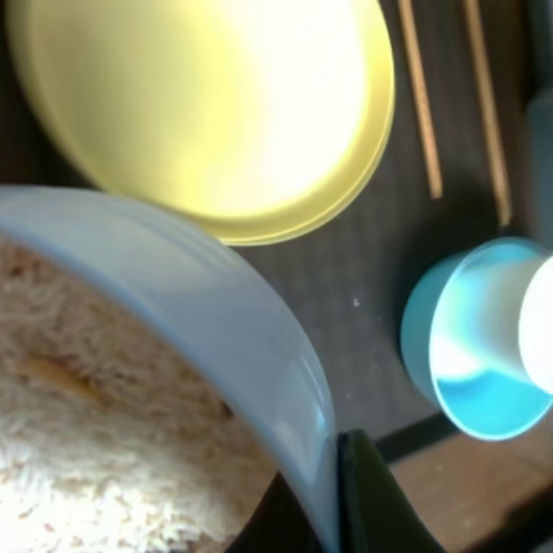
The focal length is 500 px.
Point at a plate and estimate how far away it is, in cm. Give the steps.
Location: (211, 102)
Edge pixels: (43, 122), (390, 122)
Span in pixels = 390 - 43 = 347 px
Actual span ~ 17.7 cm
Depth = focal length * actual span / span in pixels = 500 * 17.7 / 347 = 25.5 cm
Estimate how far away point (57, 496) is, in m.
0.117
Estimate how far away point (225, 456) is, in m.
0.118
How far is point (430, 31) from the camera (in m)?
0.322
